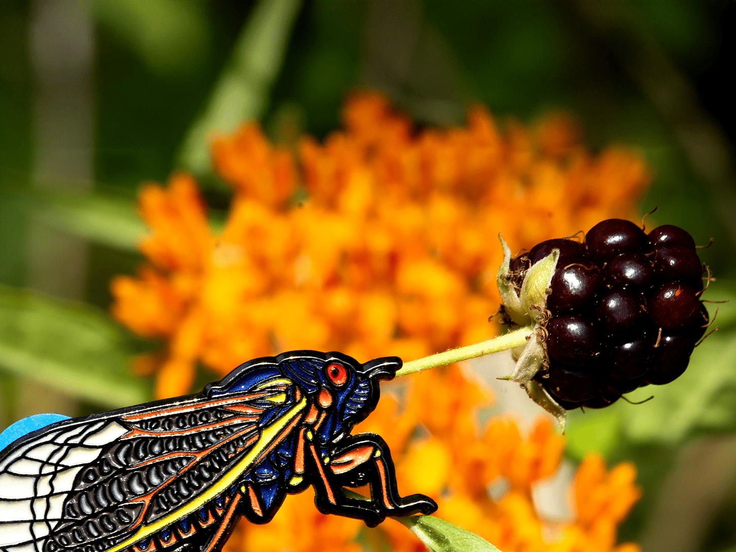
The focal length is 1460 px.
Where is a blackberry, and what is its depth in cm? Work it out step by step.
Position in the image: (619, 310)
Edge pixels: (564, 406), (668, 225)
Span in pixels = √((668 − 564)² + (406 − 225)²) = 209 px
Real span ≈ 1.9 cm
Depth = focal length × real span / span in pixels = 1460 × 1.9 / 209 = 13.3 cm
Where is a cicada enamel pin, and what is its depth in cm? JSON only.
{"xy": [164, 480], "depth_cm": 13.2}
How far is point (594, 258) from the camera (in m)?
0.137
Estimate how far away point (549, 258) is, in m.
0.137
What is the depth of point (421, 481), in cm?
19.6
